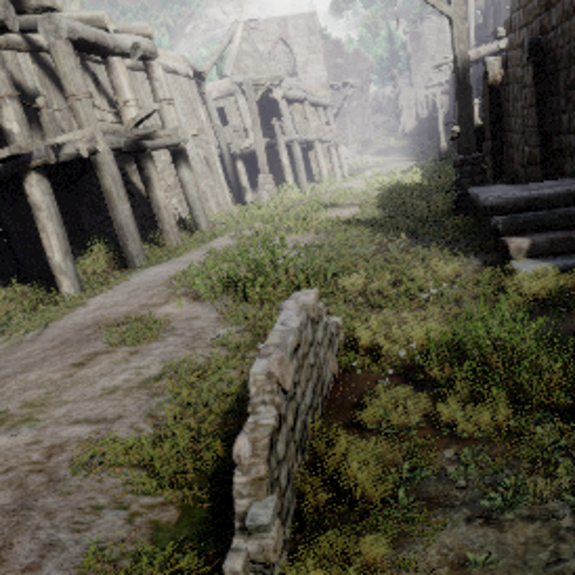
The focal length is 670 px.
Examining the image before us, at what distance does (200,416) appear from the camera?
5.76m

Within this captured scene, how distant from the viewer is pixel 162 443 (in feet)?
16.5

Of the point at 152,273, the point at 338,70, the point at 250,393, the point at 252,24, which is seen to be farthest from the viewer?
the point at 338,70

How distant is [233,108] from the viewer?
115 feet

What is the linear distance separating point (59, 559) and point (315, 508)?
1.56 metres

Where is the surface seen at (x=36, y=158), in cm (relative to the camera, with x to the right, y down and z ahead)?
(-402, -201, 1192)

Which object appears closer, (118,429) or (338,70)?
(118,429)

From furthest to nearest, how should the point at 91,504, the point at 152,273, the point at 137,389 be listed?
the point at 152,273
the point at 137,389
the point at 91,504

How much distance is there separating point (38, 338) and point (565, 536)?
744 centimetres

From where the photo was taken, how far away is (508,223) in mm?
9601

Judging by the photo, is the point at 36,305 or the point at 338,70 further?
the point at 338,70

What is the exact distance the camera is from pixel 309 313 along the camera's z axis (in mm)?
5574

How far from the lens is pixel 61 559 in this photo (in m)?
4.01

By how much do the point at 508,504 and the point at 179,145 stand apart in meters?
16.2

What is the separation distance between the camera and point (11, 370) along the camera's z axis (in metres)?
7.94

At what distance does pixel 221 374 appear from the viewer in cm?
656

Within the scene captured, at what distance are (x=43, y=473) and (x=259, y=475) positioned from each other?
7.35ft

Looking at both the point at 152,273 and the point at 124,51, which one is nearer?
the point at 152,273

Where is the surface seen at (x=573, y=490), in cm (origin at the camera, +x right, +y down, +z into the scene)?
(179, 126, 389)

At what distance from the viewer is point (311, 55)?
53566mm

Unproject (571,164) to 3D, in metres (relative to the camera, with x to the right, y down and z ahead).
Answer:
(5.98, -2.51, 13.89)

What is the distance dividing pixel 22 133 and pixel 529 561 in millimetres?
11063

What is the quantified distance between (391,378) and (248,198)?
27.5m
